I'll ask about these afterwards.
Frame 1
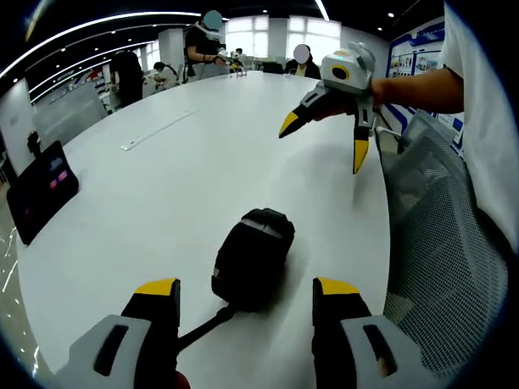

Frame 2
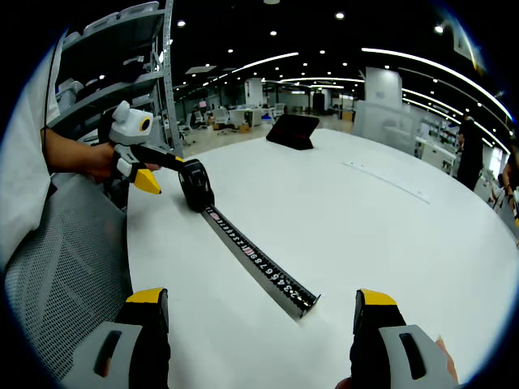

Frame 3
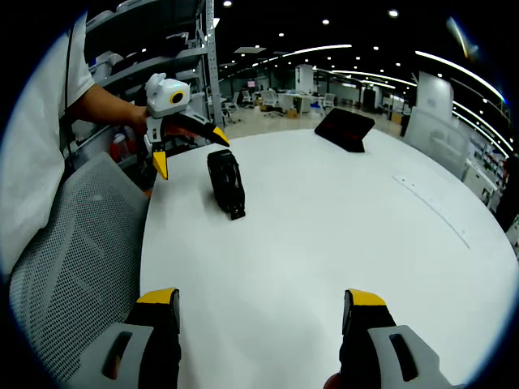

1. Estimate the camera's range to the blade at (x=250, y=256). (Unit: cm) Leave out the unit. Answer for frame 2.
20.4
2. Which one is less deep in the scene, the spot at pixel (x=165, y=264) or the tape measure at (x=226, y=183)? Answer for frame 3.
spot at pixel (x=165, y=264)
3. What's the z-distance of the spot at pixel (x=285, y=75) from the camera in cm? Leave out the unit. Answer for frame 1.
149.0
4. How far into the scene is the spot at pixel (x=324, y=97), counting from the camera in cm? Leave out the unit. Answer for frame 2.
502.2
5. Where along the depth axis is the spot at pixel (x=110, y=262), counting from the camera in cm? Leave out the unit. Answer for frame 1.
17.1
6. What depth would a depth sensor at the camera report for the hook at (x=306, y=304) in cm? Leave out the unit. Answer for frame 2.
14.3
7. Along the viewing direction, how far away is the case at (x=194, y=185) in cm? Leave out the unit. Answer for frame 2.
28.3
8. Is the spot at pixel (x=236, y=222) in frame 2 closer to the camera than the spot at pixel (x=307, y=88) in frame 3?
Yes.
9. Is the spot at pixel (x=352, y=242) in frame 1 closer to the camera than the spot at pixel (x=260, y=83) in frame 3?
Yes.
